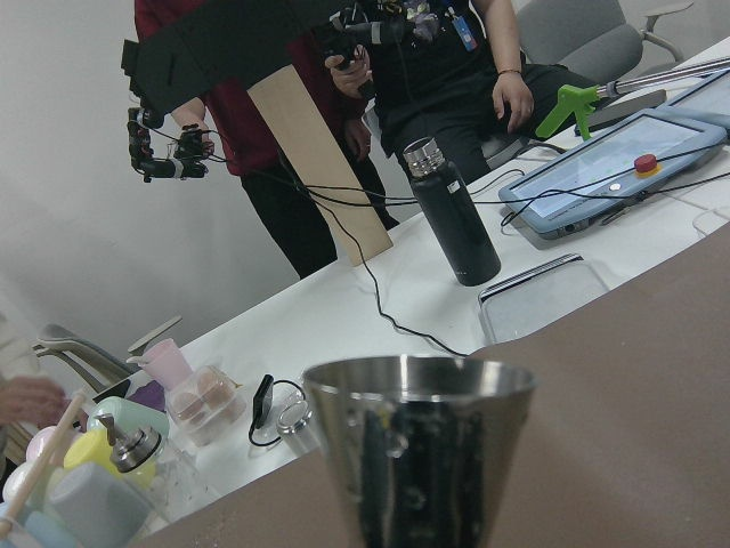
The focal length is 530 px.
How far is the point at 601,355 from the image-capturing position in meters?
0.417

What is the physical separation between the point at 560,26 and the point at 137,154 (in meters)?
1.671

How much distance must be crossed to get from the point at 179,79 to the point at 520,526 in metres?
0.859

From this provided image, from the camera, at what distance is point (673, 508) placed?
29.6 centimetres

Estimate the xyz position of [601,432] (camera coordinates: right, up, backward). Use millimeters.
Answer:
(161, -105, -361)

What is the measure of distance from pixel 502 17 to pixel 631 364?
1.196 metres

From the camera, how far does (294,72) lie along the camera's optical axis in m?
0.927

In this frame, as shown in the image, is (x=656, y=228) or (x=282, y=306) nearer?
(x=656, y=228)

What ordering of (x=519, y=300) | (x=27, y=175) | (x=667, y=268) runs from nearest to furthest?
(x=667, y=268)
(x=519, y=300)
(x=27, y=175)

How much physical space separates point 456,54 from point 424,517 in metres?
1.330

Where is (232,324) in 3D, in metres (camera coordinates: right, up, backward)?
(-0.288, -0.103, -1.147)

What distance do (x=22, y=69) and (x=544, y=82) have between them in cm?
185.9

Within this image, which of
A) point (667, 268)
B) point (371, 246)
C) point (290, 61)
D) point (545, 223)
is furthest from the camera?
point (371, 246)

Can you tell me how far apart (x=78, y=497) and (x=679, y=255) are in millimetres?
629

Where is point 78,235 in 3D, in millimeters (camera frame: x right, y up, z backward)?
(-1189, 171, -2193)

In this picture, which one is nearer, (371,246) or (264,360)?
(264,360)

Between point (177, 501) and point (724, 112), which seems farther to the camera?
point (724, 112)

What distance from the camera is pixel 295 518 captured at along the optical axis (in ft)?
1.438

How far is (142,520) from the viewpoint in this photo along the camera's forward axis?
0.577 m

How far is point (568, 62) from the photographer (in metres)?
2.011

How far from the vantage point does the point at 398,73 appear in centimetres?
136.8

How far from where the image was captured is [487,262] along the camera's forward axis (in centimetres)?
77.9

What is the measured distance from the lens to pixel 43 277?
2.225 metres
